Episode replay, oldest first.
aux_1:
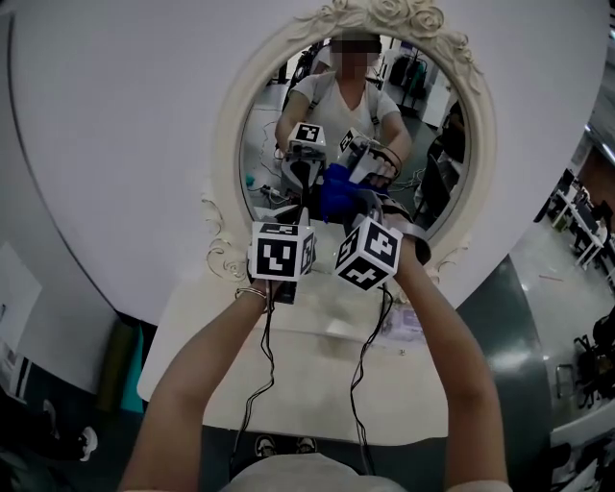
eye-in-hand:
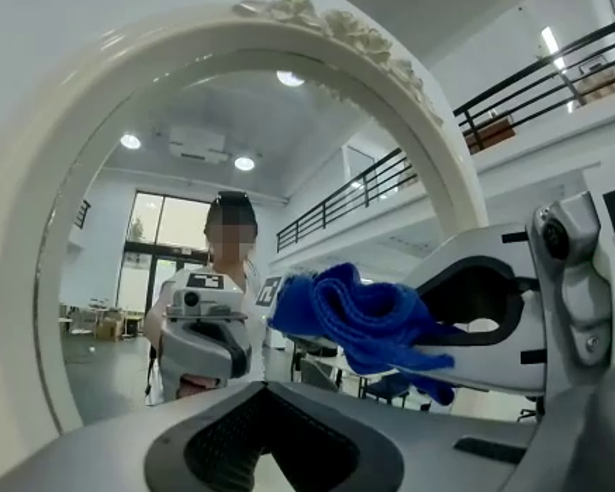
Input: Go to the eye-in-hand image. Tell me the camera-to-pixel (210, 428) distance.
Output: 0.050 metres
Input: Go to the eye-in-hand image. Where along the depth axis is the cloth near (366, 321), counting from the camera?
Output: 0.099 metres
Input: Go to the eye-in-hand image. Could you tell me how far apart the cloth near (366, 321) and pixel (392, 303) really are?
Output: 0.018 metres
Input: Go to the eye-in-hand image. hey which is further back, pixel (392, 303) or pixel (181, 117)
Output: pixel (181, 117)
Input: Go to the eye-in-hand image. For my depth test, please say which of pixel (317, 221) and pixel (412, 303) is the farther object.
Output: pixel (317, 221)
